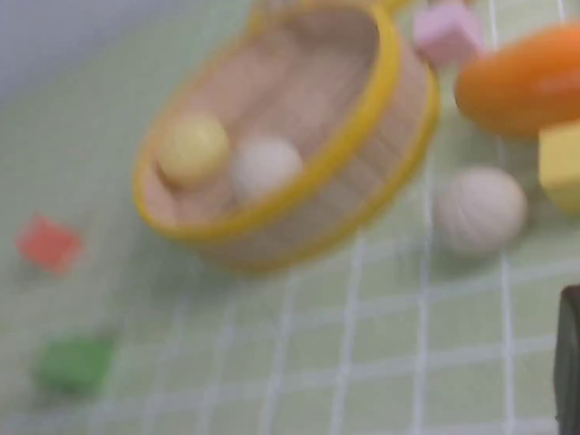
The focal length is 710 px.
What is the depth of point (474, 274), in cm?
37.3
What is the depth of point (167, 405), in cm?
45.9
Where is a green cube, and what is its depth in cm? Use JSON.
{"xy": [73, 365], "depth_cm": 48.3}
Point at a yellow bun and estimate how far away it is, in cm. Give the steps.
Position in the image: (191, 158)
Edge pixels: (161, 172), (223, 127)
Size in the image = √((223 − 161)² + (172 − 127)²) = 77 px
Physical size ≈ 5.5 cm
Distance = focal length × physical size / size in the image = 710 × 5.5 / 77 = 50.7 cm
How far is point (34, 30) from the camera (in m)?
0.882
